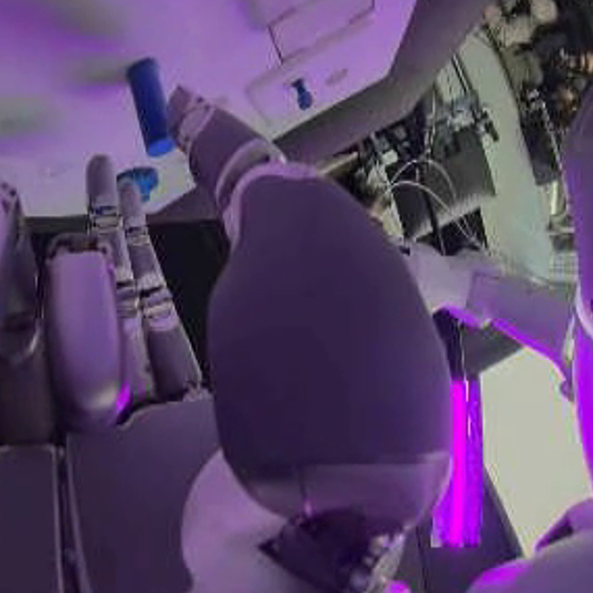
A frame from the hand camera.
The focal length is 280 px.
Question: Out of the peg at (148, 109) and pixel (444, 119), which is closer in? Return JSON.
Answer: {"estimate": "peg at (148, 109)"}

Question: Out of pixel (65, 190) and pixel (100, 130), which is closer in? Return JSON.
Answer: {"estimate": "pixel (100, 130)"}

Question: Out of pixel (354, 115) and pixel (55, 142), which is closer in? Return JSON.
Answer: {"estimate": "pixel (55, 142)"}

